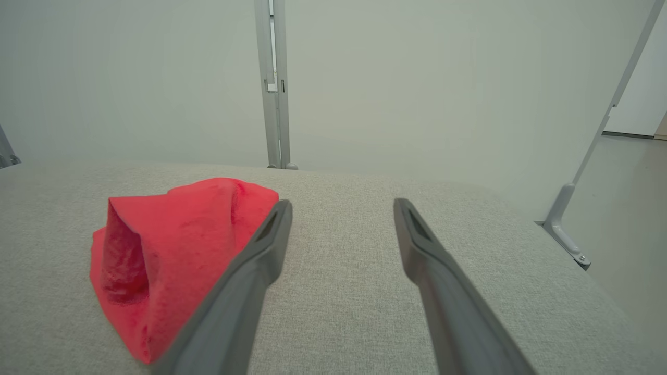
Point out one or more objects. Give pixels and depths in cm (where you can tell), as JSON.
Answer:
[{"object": "slanted grey metal strut", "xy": [557, 208], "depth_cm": 87.9}, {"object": "smooth grey floor", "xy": [625, 219]}]

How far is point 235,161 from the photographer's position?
0.861m

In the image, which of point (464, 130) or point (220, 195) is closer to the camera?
point (220, 195)

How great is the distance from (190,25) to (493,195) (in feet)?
2.795

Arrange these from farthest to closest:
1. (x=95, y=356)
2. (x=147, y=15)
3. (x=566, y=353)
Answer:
(x=147, y=15) > (x=566, y=353) > (x=95, y=356)

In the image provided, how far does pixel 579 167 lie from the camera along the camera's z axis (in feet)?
2.700

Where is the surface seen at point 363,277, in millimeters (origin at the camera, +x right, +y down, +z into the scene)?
(32, 96, 271)

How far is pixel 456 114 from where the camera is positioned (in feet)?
2.525

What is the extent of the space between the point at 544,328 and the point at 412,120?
648mm

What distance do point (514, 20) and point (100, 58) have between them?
1167mm

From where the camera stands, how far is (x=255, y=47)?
704mm

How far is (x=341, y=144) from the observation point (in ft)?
2.721

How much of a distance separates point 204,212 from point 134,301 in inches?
3.89

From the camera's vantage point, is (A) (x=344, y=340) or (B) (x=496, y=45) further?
(B) (x=496, y=45)

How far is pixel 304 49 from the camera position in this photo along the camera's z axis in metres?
0.709

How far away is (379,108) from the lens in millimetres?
773

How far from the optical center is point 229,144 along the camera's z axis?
2.747 feet

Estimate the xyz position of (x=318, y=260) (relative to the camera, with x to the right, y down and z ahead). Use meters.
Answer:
(-0.016, 0.082, 0.287)
